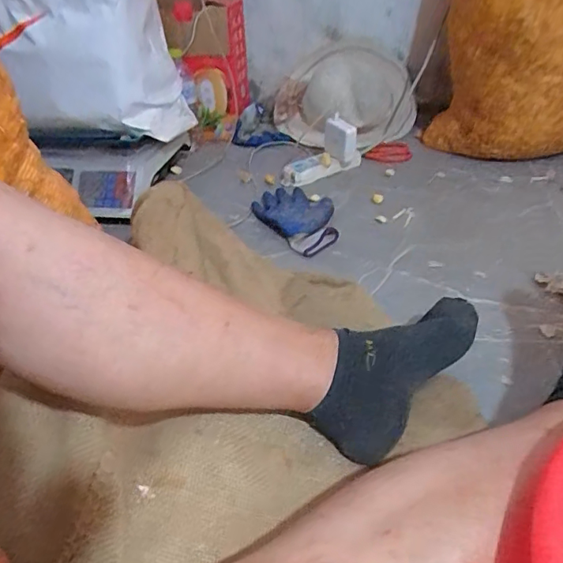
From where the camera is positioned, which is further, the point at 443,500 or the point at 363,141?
the point at 363,141

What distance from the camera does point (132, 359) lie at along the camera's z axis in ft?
1.333

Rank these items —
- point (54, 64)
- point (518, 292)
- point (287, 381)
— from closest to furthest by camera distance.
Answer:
point (287, 381) < point (518, 292) < point (54, 64)

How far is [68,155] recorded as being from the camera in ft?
3.310

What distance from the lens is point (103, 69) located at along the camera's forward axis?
957mm

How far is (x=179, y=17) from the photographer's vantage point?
4.032ft

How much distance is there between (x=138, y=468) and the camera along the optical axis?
0.471 meters

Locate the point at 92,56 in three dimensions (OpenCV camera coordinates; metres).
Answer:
(-0.340, -0.405, 0.940)

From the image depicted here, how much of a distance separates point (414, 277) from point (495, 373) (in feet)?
0.706

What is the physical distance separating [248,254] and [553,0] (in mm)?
672

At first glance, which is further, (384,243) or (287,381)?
(384,243)

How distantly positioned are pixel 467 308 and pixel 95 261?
0.415 m

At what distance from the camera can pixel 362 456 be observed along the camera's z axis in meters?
0.525

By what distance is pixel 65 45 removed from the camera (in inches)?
35.76

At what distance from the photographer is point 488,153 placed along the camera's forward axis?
3.789 feet

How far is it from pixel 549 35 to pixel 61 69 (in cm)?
86.0

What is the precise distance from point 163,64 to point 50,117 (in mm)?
240

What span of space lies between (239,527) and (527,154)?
3.319ft

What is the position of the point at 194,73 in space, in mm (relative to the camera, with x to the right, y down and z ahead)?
(-216, -516, 1297)

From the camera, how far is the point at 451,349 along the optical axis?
0.558 meters

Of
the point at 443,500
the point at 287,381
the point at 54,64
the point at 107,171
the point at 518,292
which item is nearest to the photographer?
the point at 443,500

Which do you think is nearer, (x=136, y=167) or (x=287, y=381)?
(x=287, y=381)

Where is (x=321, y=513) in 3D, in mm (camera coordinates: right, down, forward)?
(33, 187, 420)
